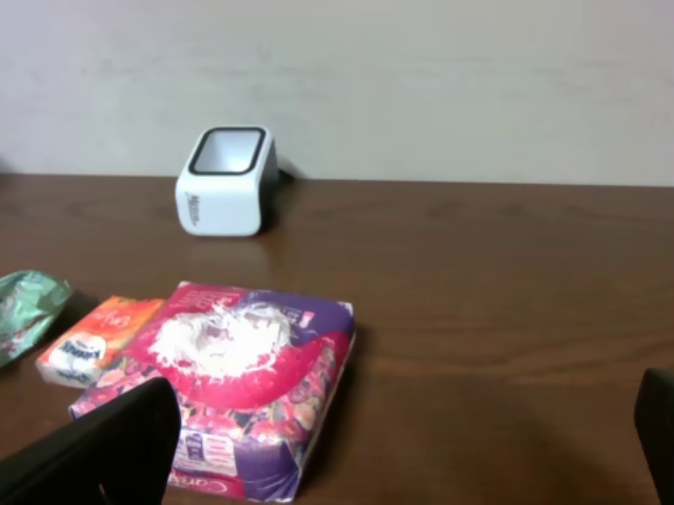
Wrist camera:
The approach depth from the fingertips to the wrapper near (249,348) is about 13.7 cm.
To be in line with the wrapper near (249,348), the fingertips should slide 8.5 cm left.
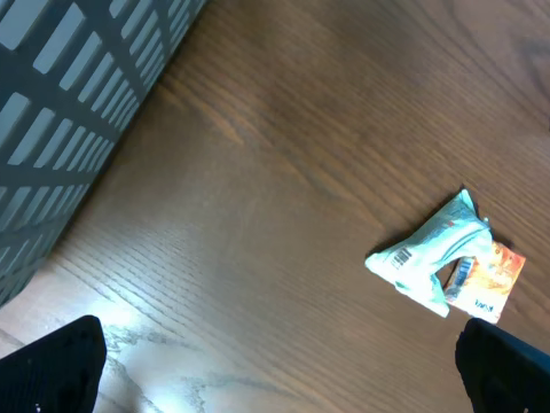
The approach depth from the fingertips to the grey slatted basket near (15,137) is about 7.1 cm.
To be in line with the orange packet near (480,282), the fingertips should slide 19.8 cm right.
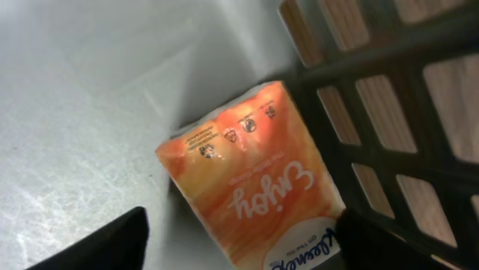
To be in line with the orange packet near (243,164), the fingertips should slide 0.2 cm right.
